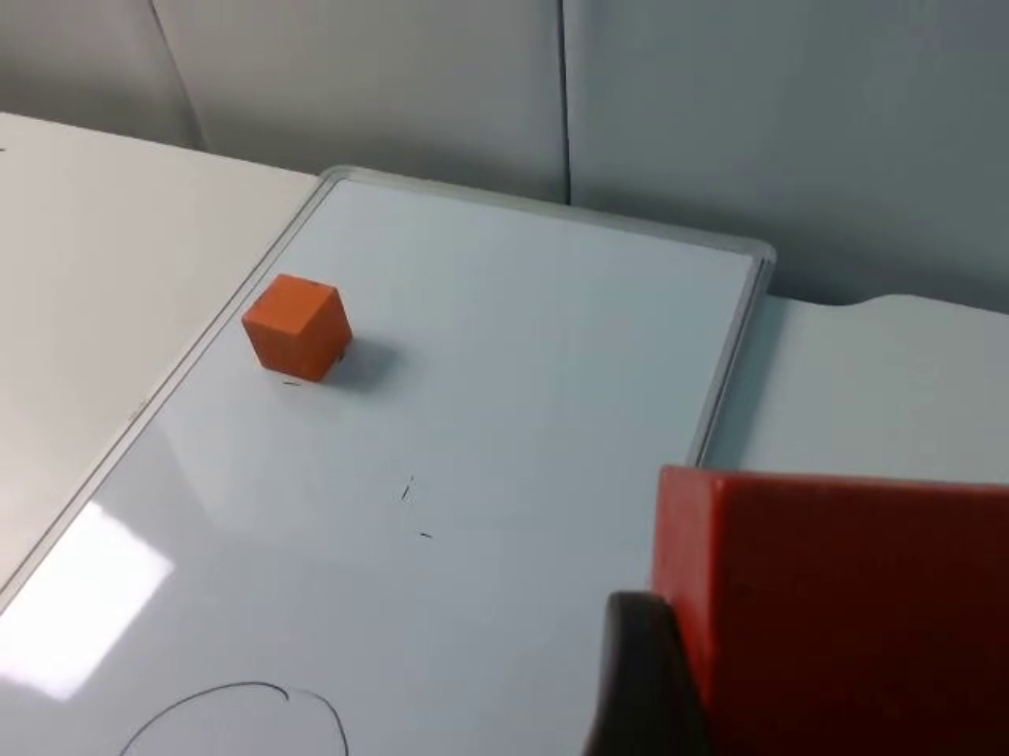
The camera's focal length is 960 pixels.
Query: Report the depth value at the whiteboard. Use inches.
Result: 23.5
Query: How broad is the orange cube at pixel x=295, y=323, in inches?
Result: 2.7
